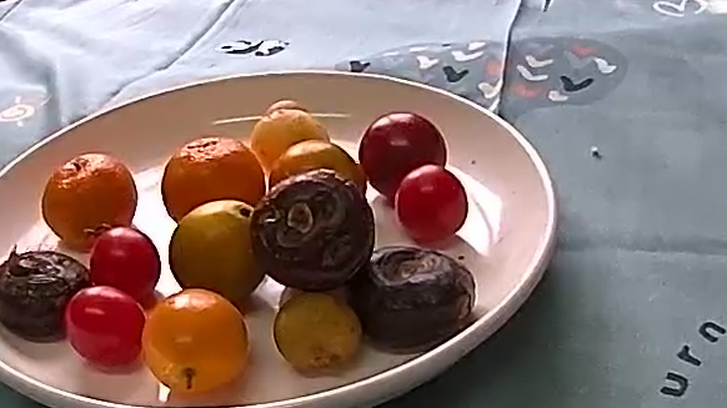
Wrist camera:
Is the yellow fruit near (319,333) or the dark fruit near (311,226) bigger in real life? the dark fruit
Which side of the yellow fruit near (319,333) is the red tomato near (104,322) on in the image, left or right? left
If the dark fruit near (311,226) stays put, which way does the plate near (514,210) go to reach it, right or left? left
